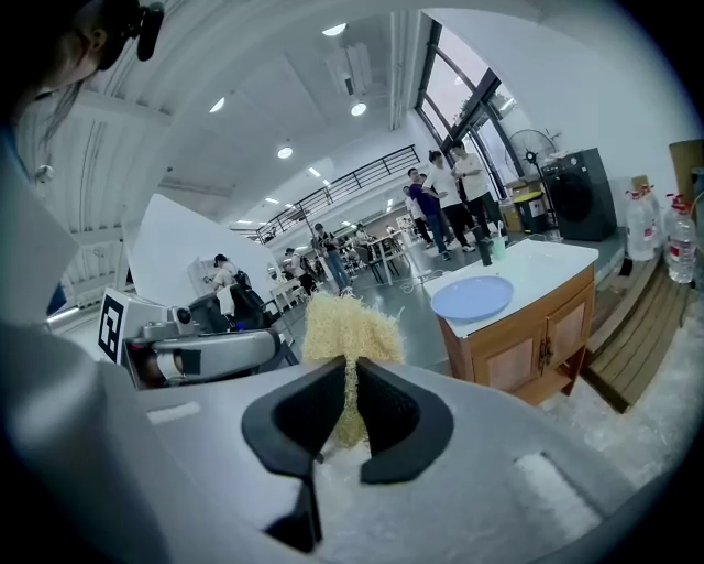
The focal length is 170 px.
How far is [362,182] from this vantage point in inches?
216.63

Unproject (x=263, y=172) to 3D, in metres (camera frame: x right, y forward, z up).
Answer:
(-2.968, 4.646, 3.471)

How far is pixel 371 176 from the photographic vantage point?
17.852 ft

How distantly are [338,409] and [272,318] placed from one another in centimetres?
204.8

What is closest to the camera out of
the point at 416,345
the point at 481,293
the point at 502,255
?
the point at 481,293

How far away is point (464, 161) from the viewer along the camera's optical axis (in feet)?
6.266

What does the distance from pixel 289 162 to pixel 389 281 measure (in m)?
5.333

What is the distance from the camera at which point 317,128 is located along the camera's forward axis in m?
4.069

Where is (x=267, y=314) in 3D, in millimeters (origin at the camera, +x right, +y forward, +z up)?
(-994, 1810, -450)

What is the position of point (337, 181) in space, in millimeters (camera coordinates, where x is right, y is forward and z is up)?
(-548, 5538, 3443)

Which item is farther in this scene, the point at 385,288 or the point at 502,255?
the point at 385,288

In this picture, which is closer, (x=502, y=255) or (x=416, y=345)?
(x=502, y=255)

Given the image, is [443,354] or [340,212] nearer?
[443,354]

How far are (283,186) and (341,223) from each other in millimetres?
2590

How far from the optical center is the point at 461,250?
2502 millimetres

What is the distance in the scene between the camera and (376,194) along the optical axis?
217.89 inches

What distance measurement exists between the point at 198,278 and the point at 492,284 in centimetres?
375.3

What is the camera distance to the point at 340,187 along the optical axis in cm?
569.3

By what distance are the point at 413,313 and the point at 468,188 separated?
2.132 m

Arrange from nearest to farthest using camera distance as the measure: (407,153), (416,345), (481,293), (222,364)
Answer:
(222,364) < (481,293) < (416,345) < (407,153)

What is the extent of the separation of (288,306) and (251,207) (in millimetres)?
4149

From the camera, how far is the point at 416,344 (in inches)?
43.87

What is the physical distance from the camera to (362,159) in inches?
207.13
